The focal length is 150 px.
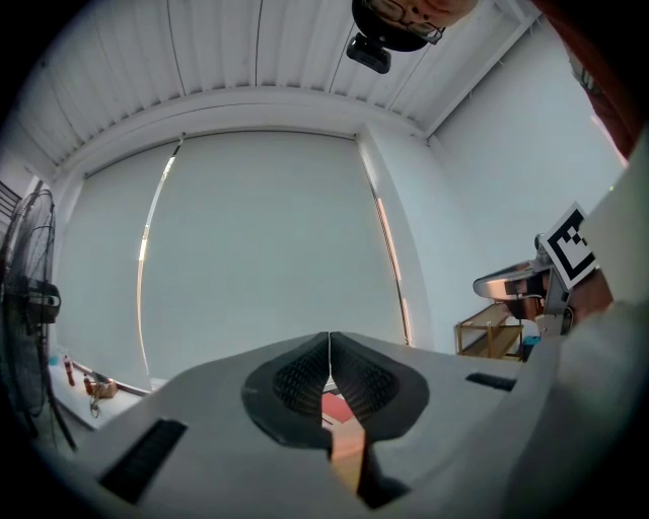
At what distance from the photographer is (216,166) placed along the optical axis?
931 mm

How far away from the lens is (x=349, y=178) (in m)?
1.202

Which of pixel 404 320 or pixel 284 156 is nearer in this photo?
pixel 404 320

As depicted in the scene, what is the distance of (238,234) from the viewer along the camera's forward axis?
85.2 centimetres

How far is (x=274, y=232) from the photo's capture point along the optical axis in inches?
35.85

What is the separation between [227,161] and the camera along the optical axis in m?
0.964

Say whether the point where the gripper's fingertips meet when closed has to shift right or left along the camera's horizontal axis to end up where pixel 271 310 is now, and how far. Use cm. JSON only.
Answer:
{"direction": "left", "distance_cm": 30.5}

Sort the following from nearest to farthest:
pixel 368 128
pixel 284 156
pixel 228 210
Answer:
pixel 228 210 < pixel 284 156 < pixel 368 128

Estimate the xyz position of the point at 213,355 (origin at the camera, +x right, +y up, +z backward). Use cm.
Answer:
(-60.8, -53.1, -63.7)

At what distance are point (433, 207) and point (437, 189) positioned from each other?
32.8 centimetres

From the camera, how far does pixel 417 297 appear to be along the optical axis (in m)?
0.907

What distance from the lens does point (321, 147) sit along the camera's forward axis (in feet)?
4.061

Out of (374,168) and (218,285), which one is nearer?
(218,285)

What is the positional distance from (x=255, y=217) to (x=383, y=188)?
1.008 meters

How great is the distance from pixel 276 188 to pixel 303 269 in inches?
24.00

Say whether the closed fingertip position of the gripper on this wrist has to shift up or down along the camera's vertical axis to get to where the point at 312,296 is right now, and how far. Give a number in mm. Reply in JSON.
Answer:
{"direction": "down", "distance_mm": 172}

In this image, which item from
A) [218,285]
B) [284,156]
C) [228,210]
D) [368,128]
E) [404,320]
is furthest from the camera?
[368,128]

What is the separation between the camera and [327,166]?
1176mm

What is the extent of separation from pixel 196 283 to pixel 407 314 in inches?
54.16

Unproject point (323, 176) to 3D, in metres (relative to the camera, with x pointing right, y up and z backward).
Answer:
(-0.012, 0.643, -1.135)

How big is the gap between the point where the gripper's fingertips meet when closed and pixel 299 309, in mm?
772

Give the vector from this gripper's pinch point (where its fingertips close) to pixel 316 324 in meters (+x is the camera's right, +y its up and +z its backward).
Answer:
(-0.057, -0.331, -0.719)

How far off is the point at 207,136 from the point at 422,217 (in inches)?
79.03

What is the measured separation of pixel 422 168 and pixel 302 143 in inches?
46.50

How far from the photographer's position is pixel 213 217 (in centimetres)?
83.5

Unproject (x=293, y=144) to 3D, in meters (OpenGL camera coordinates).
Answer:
(-0.284, 1.009, -1.167)

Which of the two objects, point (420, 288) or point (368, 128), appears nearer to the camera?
point (420, 288)
